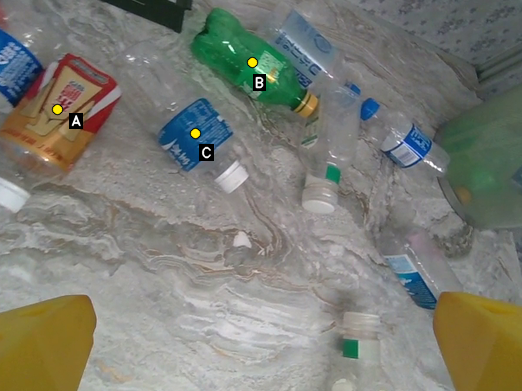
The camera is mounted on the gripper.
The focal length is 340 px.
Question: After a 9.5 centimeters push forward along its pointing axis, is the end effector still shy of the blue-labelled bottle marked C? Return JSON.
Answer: {"value": true}

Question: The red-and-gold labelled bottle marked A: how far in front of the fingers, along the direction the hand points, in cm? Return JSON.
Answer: {"value_cm": 18.8}

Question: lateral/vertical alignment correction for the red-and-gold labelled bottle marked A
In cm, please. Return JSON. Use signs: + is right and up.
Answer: {"right_cm": -15.7, "up_cm": 1.3}

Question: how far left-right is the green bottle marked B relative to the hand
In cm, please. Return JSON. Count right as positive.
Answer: {"right_cm": -1.1}

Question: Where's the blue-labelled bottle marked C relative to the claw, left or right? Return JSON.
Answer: {"value": "left"}

